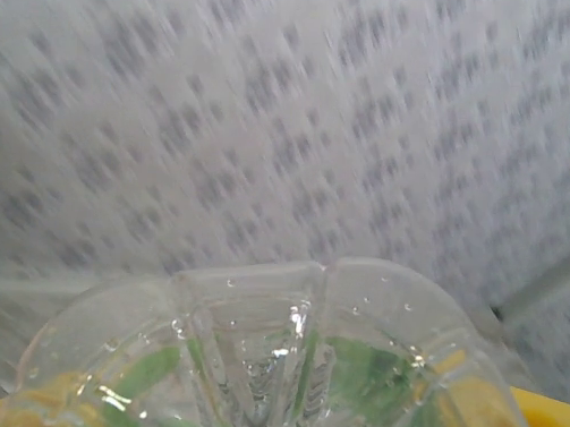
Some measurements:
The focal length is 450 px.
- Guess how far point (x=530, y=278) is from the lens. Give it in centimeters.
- 82.2 centimetres.
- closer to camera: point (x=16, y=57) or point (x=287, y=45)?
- Point (x=16, y=57).
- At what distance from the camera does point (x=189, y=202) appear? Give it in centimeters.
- 46.7 centimetres.
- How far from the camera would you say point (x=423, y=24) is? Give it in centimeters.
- 37.8 centimetres.
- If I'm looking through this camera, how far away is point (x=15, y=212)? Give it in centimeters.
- 41.8 centimetres.
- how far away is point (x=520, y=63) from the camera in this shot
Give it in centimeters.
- 43.6 centimetres.
